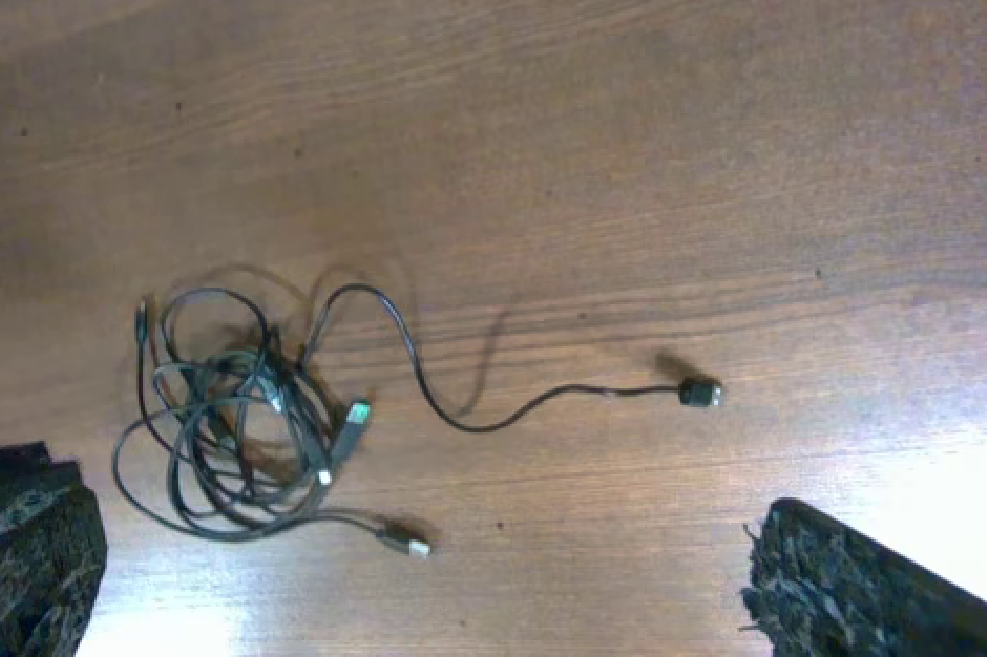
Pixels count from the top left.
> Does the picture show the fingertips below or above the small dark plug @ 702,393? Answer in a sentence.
The fingertips appear below the small dark plug @ 702,393 in the picture.
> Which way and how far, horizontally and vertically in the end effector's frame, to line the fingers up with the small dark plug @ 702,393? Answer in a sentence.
The gripper should go 6 in to the right and 5 in down.
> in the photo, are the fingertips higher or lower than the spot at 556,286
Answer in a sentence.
In the photo, the fingertips appear lower than the spot at 556,286.
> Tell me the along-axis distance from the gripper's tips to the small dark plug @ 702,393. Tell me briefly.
9 in along the approach axis.
